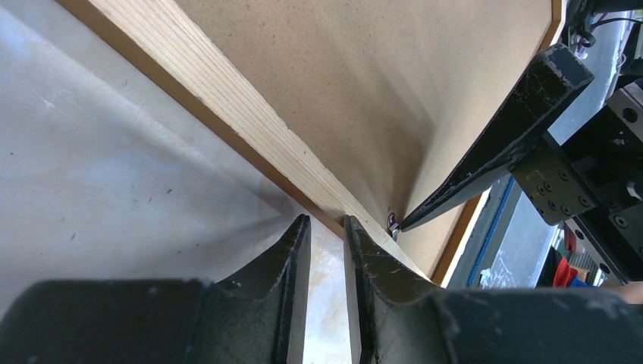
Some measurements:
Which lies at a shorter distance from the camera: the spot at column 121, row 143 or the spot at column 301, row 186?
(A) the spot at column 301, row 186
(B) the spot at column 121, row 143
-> (B) the spot at column 121, row 143
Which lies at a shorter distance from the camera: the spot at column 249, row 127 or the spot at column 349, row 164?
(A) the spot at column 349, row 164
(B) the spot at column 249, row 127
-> (B) the spot at column 249, row 127
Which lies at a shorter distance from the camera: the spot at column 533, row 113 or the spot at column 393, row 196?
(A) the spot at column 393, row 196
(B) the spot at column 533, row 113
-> (B) the spot at column 533, row 113
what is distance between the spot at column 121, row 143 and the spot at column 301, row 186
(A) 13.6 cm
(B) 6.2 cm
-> (B) 6.2 cm
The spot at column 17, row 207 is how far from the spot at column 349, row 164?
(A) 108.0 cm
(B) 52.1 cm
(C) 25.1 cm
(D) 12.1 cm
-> (D) 12.1 cm
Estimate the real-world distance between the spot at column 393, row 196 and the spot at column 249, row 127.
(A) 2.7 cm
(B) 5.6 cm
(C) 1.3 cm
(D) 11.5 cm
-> (D) 11.5 cm
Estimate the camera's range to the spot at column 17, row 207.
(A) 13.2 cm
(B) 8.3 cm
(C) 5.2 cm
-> (B) 8.3 cm
